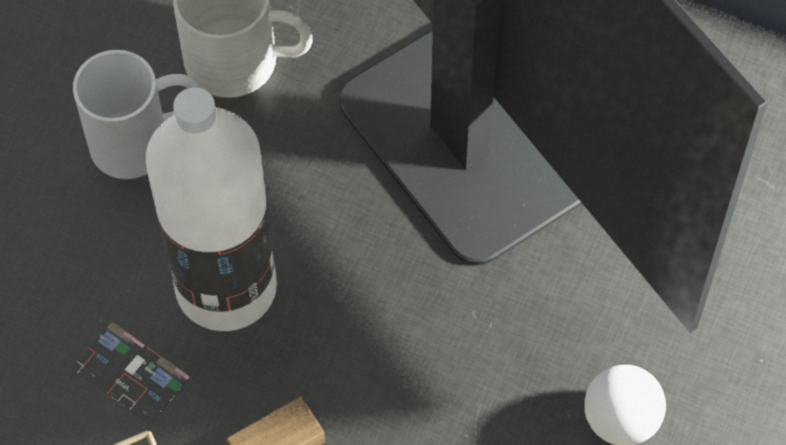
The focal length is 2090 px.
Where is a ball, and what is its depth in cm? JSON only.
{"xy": [625, 405], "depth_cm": 168.9}
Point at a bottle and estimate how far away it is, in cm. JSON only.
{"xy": [212, 212], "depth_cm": 159.3}
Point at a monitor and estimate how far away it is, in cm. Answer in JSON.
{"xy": [587, 113], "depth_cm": 160.4}
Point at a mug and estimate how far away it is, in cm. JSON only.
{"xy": [118, 96], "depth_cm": 185.9}
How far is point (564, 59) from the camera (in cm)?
158.4
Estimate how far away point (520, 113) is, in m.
1.731
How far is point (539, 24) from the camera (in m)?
1.589
